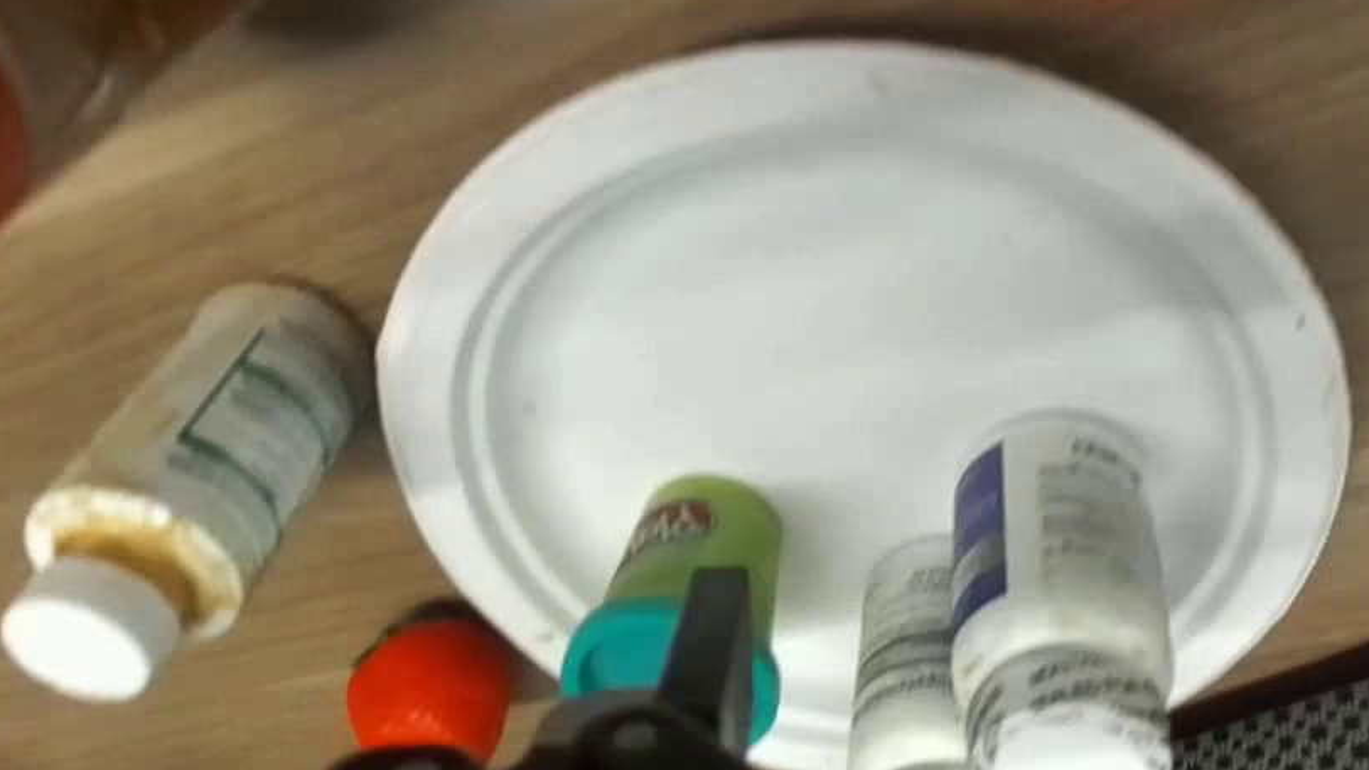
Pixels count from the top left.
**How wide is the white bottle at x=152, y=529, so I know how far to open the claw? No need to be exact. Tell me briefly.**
0.04 meters

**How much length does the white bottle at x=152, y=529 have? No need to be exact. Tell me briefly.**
Roughly 0.10 meters.

